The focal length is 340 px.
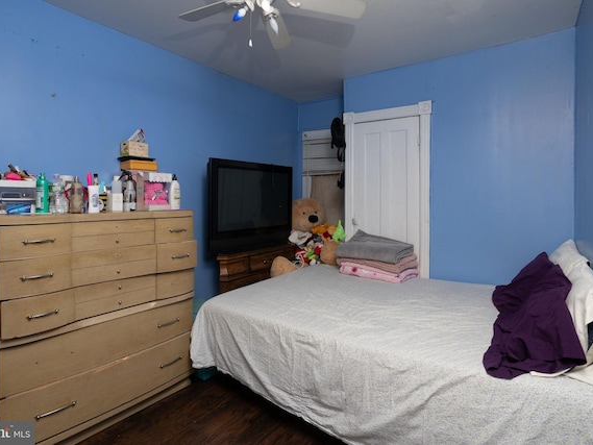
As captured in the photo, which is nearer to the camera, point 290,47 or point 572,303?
point 572,303

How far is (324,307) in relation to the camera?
6.65 feet

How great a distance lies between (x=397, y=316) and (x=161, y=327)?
1.43 m

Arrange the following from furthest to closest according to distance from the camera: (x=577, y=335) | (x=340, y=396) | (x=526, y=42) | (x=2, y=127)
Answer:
(x=526, y=42)
(x=2, y=127)
(x=340, y=396)
(x=577, y=335)

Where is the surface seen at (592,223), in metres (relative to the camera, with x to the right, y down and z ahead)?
(1.49, 0.01, 1.70)

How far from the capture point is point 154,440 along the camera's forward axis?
1.74 metres

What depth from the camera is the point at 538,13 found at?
2143 millimetres

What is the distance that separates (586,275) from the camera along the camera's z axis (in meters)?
1.39

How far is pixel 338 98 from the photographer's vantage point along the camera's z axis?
12.7 ft

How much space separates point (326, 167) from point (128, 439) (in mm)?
3123

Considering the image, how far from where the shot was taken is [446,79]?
111 inches

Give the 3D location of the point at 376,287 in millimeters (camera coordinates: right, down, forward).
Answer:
(595, 479, 2491)

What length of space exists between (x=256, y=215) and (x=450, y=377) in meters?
2.27

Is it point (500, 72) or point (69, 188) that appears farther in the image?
point (500, 72)

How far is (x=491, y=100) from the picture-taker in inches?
104

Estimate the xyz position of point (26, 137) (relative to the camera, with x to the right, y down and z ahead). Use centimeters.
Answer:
(-156, -50, 195)

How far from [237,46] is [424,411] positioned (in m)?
2.65

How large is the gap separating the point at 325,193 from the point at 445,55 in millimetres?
1860

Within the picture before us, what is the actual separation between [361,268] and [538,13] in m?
2.09

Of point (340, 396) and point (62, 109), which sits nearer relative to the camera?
point (340, 396)

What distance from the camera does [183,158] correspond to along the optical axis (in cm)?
285

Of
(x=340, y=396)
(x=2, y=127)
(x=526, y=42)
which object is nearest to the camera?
(x=340, y=396)

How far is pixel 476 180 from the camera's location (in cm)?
273
